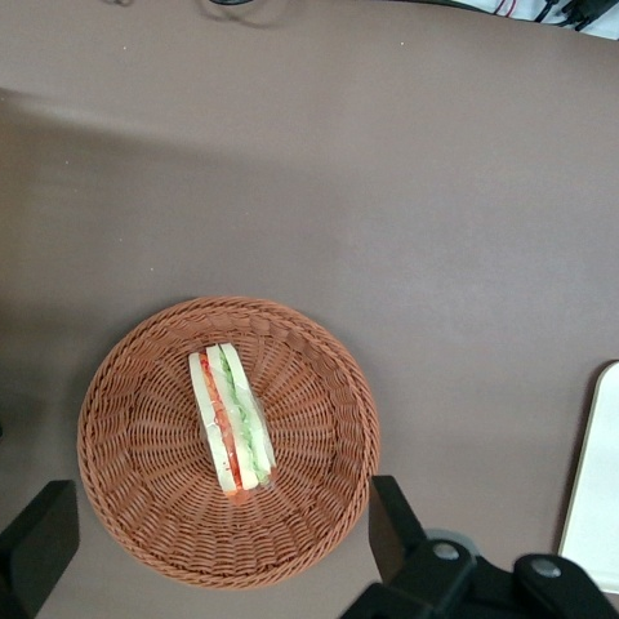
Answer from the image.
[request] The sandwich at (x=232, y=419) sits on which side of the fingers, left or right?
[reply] Left
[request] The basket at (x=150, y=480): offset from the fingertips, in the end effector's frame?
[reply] Left: 0.137 m, down: 0.181 m and forward: 0.341 m
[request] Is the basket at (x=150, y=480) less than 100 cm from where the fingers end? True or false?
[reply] True
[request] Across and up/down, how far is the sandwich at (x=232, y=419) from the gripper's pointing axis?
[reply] Left: 0.040 m and down: 0.087 m
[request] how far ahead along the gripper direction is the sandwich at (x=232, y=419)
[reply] 0.275 m
